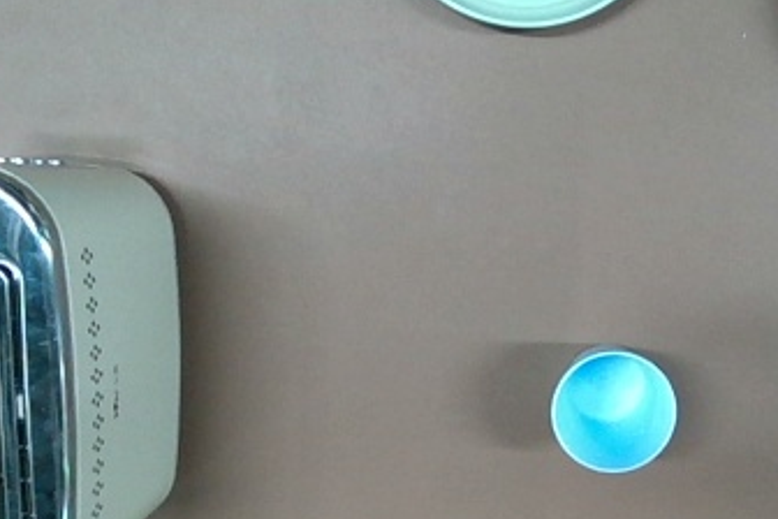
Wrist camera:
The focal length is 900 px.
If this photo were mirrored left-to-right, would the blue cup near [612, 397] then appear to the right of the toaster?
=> no
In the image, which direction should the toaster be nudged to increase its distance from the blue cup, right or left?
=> left
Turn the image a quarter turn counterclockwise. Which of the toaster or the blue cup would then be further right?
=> the blue cup
